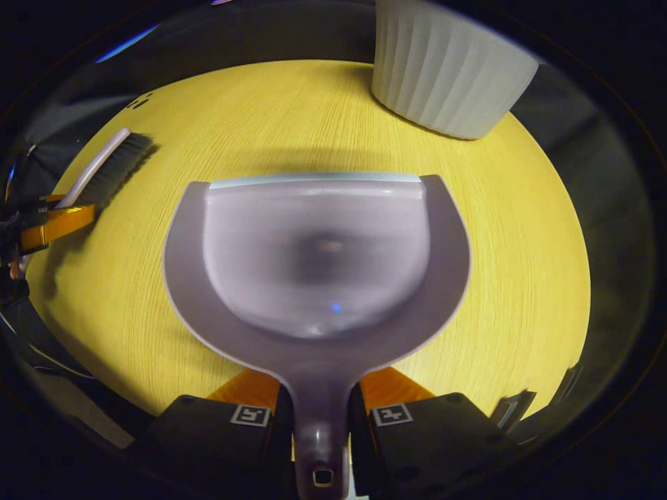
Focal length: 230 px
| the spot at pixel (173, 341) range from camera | 5.5 inches |
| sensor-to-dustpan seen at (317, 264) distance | 6.4 inches |
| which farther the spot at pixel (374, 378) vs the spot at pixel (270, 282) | the spot at pixel (270, 282) |
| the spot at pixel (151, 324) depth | 5.6 inches |
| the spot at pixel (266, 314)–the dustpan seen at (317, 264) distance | 2.2 inches |
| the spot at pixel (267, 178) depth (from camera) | 6.4 inches |
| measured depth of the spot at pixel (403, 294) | 6.1 inches |
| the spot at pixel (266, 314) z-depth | 5.9 inches |
